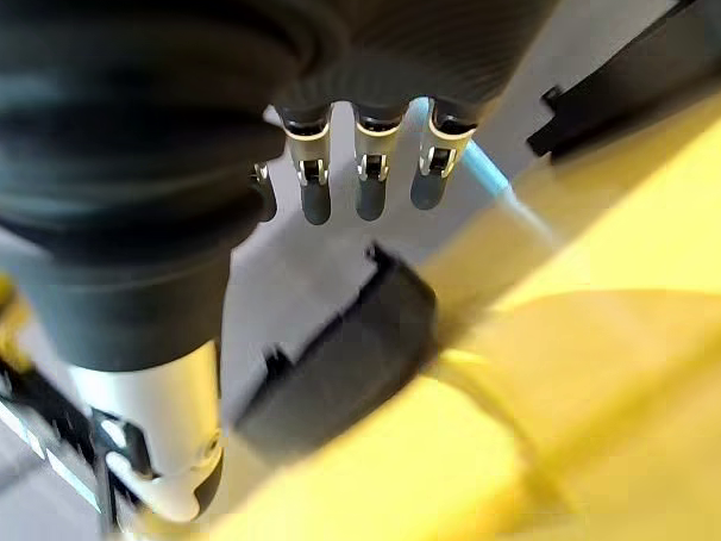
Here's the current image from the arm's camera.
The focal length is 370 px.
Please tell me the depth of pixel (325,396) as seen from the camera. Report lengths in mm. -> 188 millimetres
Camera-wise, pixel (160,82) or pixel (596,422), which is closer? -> pixel (160,82)
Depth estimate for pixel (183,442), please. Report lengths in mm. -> 90 millimetres
